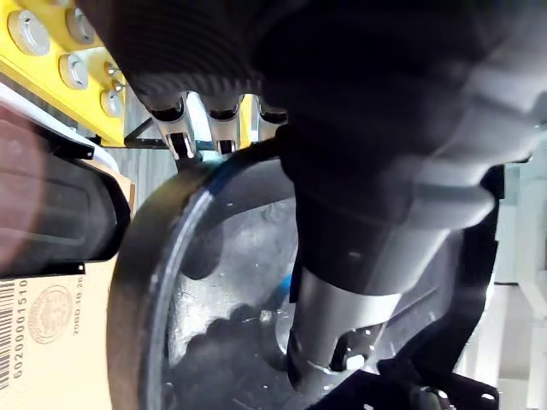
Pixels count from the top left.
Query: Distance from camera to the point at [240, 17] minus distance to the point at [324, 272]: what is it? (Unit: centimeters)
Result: -3.1
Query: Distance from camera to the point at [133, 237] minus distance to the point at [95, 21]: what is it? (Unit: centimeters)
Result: 2.5
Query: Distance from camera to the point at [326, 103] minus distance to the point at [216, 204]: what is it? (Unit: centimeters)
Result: -5.2
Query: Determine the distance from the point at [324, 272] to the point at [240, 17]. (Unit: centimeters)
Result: 7.8
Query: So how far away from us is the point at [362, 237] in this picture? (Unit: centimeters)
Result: 7.8
